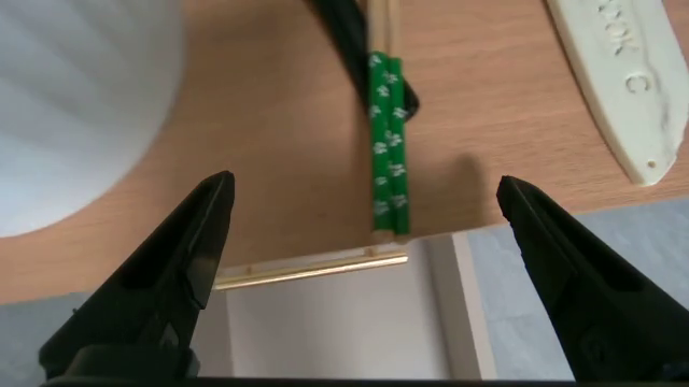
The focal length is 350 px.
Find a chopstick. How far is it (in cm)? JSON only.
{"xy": [385, 86], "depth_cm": 18.0}
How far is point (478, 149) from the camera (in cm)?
17.5
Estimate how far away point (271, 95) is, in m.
0.179
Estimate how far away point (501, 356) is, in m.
0.845
